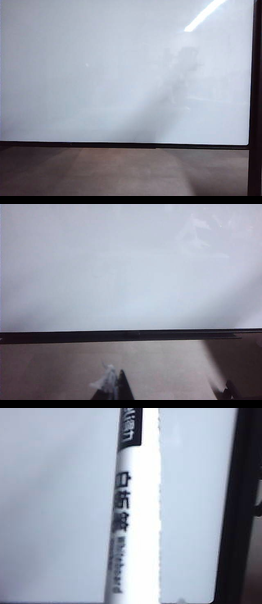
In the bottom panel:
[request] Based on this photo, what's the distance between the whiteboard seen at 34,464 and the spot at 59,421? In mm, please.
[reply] My estimate is 66 mm.
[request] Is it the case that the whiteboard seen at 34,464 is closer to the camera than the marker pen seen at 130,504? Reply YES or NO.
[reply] NO
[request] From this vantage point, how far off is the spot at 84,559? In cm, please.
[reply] The depth is 51.2 cm.
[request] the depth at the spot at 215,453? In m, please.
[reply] Roughly 0.418 m from the viewpoint.
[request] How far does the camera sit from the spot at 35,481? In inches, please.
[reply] Its depth is about 17.9 in.
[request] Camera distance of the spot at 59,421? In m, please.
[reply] I'd estimate 0.411 m.
